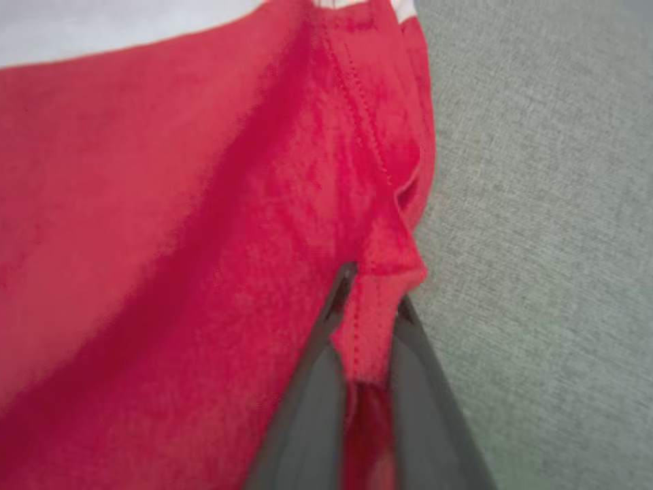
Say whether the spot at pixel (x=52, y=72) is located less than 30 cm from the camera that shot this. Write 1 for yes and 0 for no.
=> 1
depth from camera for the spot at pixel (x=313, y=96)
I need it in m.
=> 0.110 m from the camera.
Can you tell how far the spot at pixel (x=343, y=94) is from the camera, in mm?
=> Depth: 109 mm.
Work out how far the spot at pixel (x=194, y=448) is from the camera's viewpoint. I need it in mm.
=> That's 85 mm.
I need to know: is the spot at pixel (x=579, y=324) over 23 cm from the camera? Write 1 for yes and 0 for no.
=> 0
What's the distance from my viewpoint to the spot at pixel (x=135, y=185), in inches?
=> Maybe 4.0 in.
